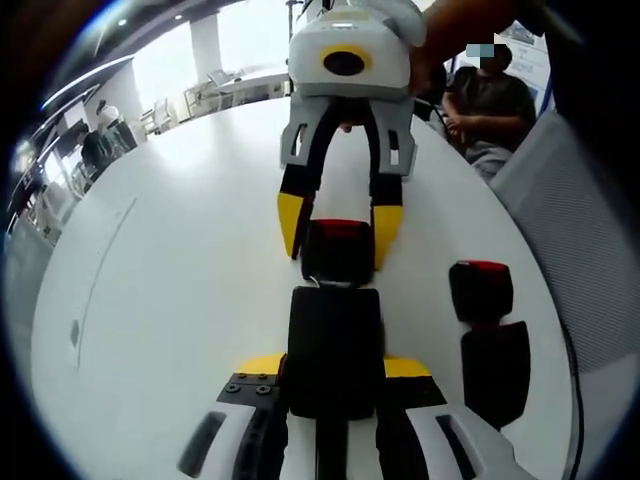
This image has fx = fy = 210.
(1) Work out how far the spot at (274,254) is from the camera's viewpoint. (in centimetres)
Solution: It's about 17 centimetres away.
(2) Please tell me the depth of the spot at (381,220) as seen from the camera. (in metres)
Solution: Around 0.14 metres.
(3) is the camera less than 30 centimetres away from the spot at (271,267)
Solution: Yes.
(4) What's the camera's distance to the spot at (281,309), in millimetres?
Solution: It's 144 millimetres away.
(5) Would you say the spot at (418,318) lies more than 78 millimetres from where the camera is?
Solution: Yes.
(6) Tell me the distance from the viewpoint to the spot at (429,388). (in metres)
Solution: The spot at (429,388) sits about 0.07 metres away.
